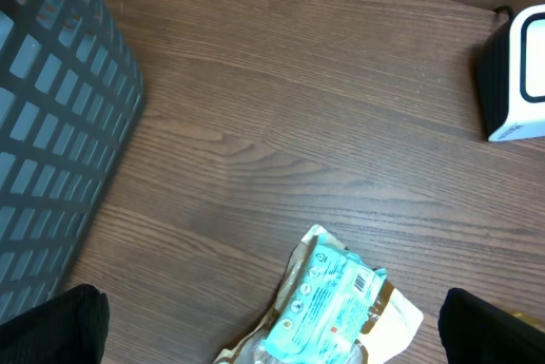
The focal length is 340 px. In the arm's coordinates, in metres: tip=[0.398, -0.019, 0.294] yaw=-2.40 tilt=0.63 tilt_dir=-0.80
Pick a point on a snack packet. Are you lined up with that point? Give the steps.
Snack packet: at (342, 321)
Going straight down, the gripper lands at: (269, 260)
Error right in the image ≈ 0.071 m
Error up in the image ≈ -0.056 m
Image right, in the arm's axes = (cos(yaw), sin(yaw)) = (cos(-2.40), sin(-2.40)) = (-0.737, -0.675)
Image up, in the arm's axes = (-sin(yaw), cos(yaw)) = (0.675, -0.737)
Move = error right × image right + error up × image up = 0.071 × (-0.737, -0.675) + (-0.056) × (0.675, -0.737) = (-0.090, -0.007) m
Goal = tip + move = (0.398, -0.019) + (-0.090, -0.007) = (0.308, -0.026) m
Distance to move = √((-0.090)² + (-0.007)²) = 0.090 m
Lined up (within 0.02 m)? 0.090 ≥ 0.02, so no
